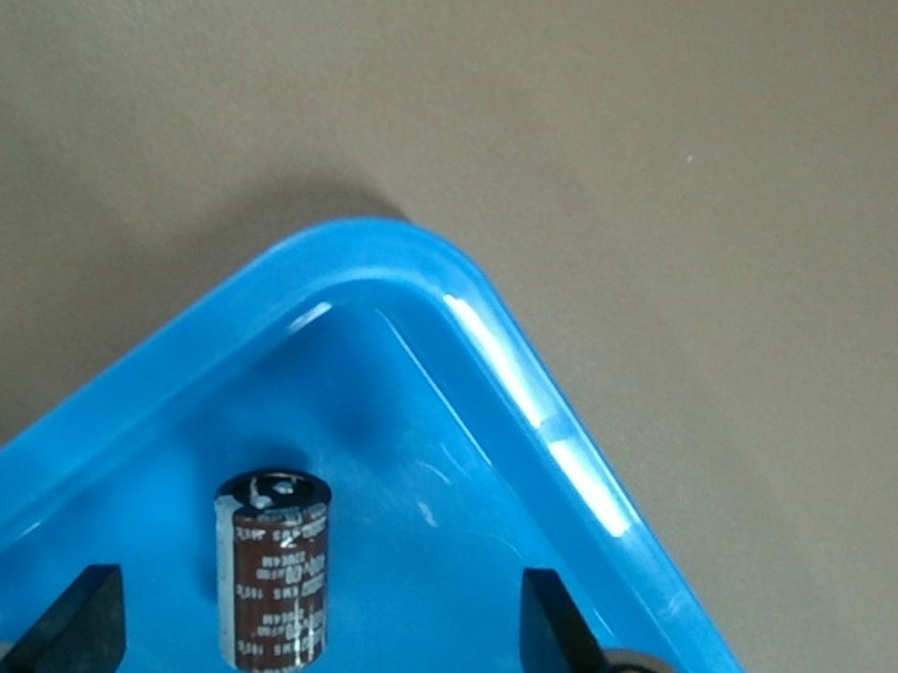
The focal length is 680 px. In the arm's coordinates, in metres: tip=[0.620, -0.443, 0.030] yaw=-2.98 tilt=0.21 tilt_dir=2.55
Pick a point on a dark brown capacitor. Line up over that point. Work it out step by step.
Dark brown capacitor: at (274, 572)
Going straight down, the gripper lands at: (319, 585)
Gap right in the image: about -0.011 m
Gap up in the image: about 0.006 m
Image right, in the arm's axes = (cos(yaw), sin(yaw)) = (cos(-2.98), sin(-2.98)) = (-0.987, -0.161)
Image up, in the arm's axes = (-sin(yaw), cos(yaw)) = (0.161, -0.987)
Move = gap right * image right + gap up * image up = -0.011 * (-0.987, -0.161) + 0.006 * (0.161, -0.987) = (0.012, -0.004) m
Goal = tip + move = (0.620, -0.443) + (0.012, -0.004) = (0.632, -0.447) m
Distance to move = sqrt(0.012^2 + (-0.004)^2) = 0.013 m
Already lined up (within 0.02 m)? 0.013 < 0.02, so yes
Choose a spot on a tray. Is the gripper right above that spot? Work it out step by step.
Tray: at (499, 361)
Going straight down, the gripper lands at: (319, 585)
Gap right in the image: about 0.045 m
Gap up in the image: about 0.058 m
Image right, in the arm's axes = (cos(yaw), sin(yaw)) = (cos(-2.98), sin(-2.98)) = (-0.987, -0.161)
Image up, in the arm's axes = (-sin(yaw), cos(yaw)) = (0.161, -0.987)
Move = gap right * image right + gap up * image up = 0.045 * (-0.987, -0.161) + 0.058 * (0.161, -0.987) = (-0.035, -0.064) m
Goal = tip + move = (0.620, -0.443) + (-0.035, -0.064) = (0.585, -0.507) m
Distance to move = sqrt((-0.035)^2 + (-0.064)^2) = 0.073 m
Lined up (within 0.02 m)? 0.073 >= 0.02, so no
